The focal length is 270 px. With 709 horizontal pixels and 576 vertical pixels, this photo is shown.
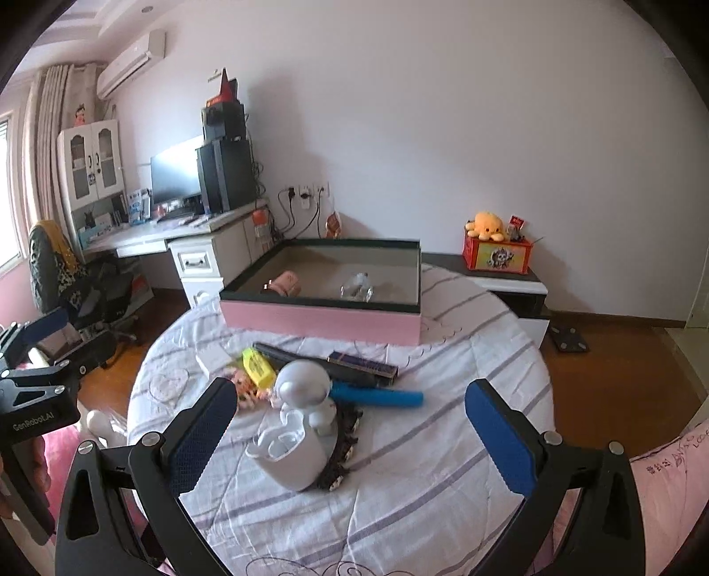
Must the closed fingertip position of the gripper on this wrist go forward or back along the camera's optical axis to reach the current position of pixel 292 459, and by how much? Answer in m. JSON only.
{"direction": "forward", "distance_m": 0.036}

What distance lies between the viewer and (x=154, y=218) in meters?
1.570

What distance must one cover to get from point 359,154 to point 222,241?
2.540ft

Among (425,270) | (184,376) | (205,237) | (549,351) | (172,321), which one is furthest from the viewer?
(172,321)

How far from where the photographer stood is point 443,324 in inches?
13.77

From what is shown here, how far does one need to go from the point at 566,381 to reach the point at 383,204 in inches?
51.39

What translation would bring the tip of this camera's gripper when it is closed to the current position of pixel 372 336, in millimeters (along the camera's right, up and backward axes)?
(28, -3, -199)

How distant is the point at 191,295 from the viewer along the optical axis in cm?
120.7

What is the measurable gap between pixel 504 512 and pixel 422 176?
4.434 feet

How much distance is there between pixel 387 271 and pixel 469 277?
792 mm

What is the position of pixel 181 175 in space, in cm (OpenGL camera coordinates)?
(-99.5, 76.2, -127.1)

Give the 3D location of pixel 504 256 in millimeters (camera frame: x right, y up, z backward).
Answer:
(727, 218, -1118)

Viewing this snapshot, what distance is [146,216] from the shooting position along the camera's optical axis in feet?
5.171

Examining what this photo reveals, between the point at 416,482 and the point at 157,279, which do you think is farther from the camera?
the point at 157,279

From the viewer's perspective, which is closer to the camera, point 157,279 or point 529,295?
point 529,295

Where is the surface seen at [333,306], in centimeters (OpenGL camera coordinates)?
(-1.8, -0.4, -32.1)

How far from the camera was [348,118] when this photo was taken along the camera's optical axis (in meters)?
1.130

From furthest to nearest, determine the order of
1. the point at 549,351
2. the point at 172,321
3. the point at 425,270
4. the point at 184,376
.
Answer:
1. the point at 172,321
2. the point at 549,351
3. the point at 425,270
4. the point at 184,376

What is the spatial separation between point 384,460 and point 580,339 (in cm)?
169.6

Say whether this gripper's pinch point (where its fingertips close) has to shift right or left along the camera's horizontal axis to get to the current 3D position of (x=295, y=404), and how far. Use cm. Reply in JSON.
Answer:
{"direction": "left", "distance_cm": 4.5}

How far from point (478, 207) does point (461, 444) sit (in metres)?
1.317

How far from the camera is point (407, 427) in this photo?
0.729 feet

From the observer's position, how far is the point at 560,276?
4.168ft

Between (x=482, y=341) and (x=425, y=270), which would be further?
(x=425, y=270)

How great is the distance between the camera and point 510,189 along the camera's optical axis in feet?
3.703

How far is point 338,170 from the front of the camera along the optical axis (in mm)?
1277

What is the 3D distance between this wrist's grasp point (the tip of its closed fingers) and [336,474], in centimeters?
11.1
